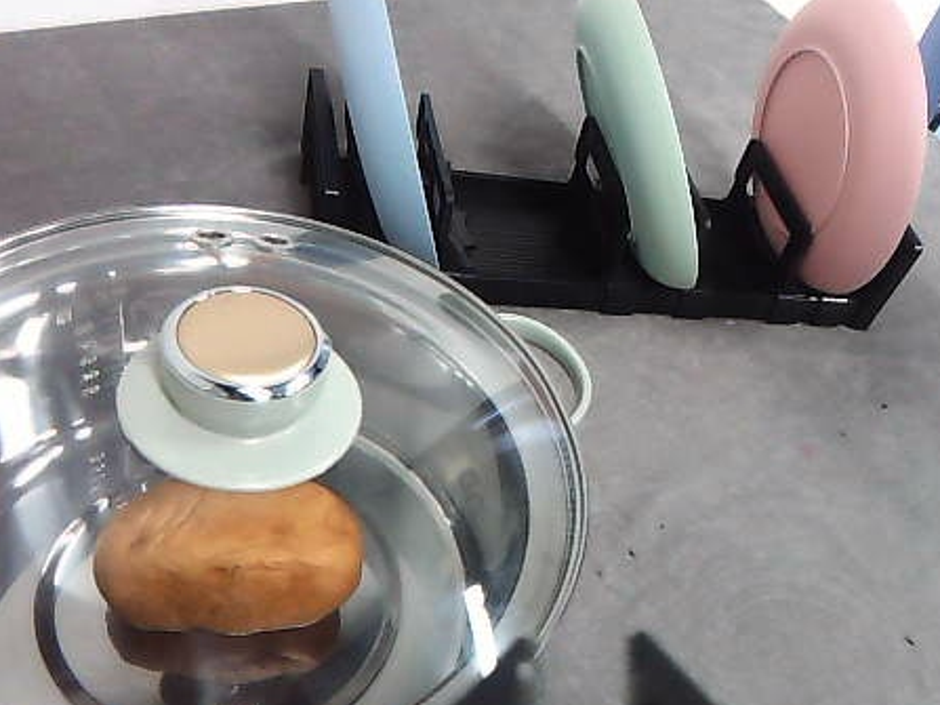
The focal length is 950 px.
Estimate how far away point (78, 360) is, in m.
0.373
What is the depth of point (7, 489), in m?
0.363
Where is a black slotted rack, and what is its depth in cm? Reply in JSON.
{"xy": [528, 224], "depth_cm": 67.7}
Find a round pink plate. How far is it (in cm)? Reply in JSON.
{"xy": [846, 129], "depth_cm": 59.4}
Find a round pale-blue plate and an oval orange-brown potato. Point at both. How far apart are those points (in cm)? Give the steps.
Round pale-blue plate: at (375, 76), depth ≈ 45.5 cm
Oval orange-brown potato: at (234, 556), depth ≈ 34.4 cm
Offset in the image plane ≈ 21.5 cm
Depth offset = 45.5 - 34.4 = 11.1 cm
Total distance = √(offset in the image plane² + depth offset²) = √(21.5² + 11.1²) = 24.2 cm
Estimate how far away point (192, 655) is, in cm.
38.7
